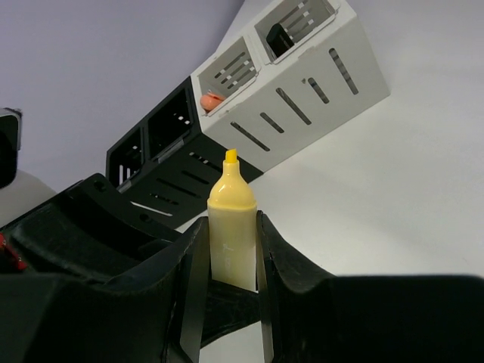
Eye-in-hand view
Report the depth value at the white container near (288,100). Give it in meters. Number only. 0.322
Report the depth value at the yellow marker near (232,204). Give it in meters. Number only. 0.135
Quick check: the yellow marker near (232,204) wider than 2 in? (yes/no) no
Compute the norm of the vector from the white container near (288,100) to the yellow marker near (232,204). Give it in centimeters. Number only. 21.8
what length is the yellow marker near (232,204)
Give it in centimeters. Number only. 6.5
